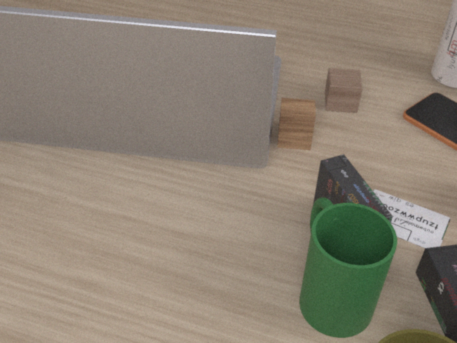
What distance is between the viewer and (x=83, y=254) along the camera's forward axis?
579mm

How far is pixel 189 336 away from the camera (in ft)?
1.691

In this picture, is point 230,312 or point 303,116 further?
point 303,116

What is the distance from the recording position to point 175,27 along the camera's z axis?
0.499 meters

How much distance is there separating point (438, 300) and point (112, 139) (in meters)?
0.382

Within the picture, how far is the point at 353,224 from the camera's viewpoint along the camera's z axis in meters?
0.508

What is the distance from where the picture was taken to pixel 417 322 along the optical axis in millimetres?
529

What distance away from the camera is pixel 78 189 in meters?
0.644

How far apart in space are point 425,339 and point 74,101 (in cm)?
40.7

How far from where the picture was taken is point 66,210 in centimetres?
62.1

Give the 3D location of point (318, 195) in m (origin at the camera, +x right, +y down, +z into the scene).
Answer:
(0.092, 0.024, 0.595)

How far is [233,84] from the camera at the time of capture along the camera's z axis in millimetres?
551

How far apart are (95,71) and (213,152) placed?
0.163 meters

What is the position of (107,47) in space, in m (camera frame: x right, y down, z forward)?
(-0.111, -0.113, 0.532)

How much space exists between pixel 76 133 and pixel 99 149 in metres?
0.036

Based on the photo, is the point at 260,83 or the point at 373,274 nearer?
the point at 373,274

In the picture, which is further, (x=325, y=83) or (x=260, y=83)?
(x=325, y=83)
